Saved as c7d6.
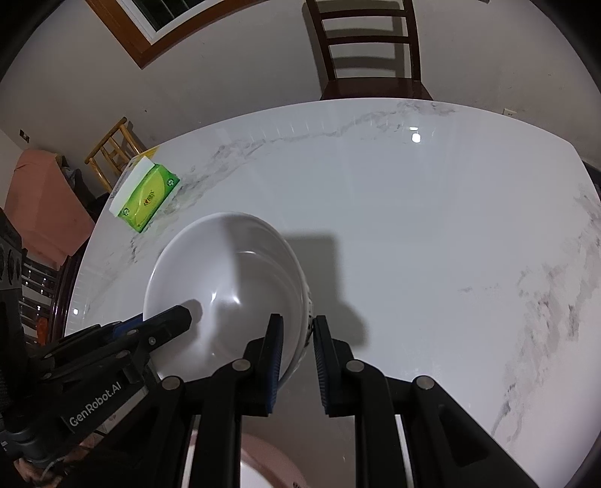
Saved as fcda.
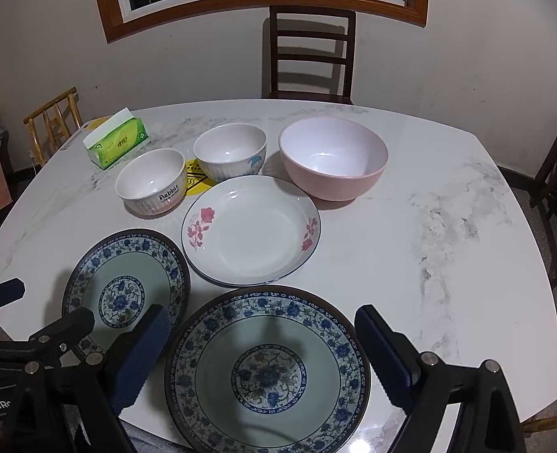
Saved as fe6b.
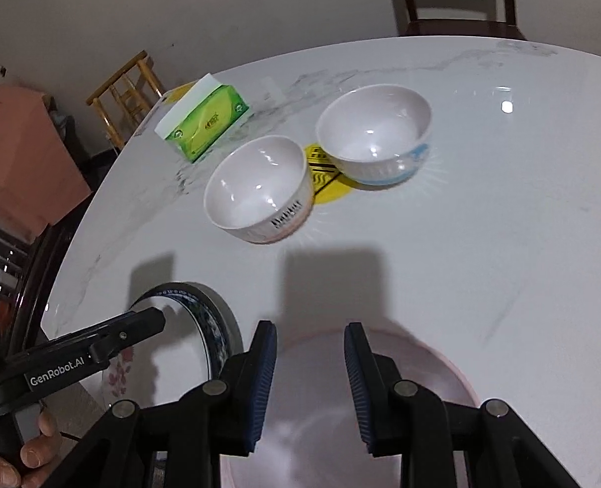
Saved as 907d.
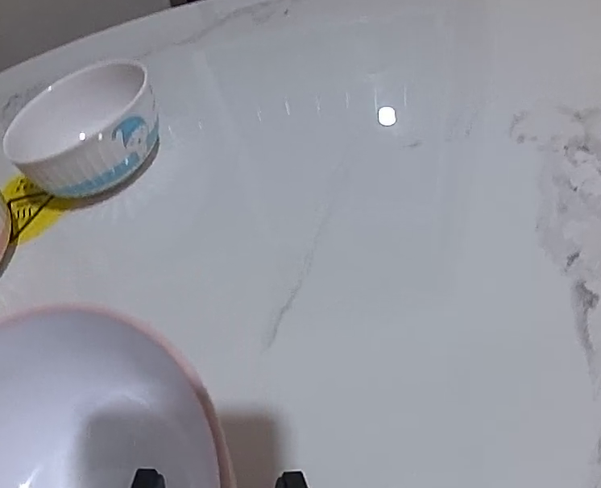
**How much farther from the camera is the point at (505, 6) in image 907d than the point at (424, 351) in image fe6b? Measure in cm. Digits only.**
30.7

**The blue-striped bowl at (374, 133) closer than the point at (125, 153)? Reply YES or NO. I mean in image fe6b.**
YES

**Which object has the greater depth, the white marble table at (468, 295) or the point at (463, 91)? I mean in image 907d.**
point at (463, 91)

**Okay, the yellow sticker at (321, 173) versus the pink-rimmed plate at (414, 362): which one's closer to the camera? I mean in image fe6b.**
pink-rimmed plate

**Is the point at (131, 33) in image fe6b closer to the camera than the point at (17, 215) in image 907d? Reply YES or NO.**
NO

